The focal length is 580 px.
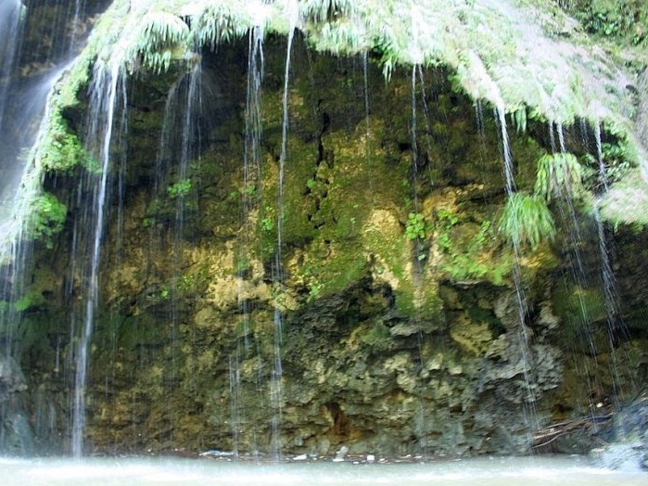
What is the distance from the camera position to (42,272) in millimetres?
7358

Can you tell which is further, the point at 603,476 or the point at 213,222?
the point at 213,222

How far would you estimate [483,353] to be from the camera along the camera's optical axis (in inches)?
261

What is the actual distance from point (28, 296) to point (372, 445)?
466 centimetres

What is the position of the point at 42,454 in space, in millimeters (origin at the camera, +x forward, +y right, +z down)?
(7075, -3475, 2612)

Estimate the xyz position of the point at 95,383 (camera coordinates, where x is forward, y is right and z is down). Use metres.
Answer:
(7.38, -2.94, 1.80)

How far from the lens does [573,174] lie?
6407mm

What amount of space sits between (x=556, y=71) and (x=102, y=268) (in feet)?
20.5

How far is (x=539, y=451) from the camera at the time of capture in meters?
6.55

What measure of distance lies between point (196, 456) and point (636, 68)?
7.80 metres

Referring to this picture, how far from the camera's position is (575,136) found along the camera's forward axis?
6.64m

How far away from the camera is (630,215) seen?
632cm

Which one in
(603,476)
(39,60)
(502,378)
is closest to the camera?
(603,476)

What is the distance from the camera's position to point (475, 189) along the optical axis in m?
6.73

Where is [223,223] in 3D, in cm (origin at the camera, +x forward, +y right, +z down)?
(740, -129, -26)

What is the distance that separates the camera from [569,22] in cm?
845

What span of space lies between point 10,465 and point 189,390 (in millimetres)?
2118

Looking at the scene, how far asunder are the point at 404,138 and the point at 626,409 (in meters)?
3.92

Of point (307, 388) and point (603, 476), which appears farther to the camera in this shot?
point (307, 388)

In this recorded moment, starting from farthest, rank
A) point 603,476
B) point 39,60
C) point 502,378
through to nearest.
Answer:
point 39,60 → point 502,378 → point 603,476

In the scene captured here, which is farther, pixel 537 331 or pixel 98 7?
pixel 98 7

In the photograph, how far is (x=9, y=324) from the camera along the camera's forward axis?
7270mm

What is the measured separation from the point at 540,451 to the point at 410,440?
4.77ft
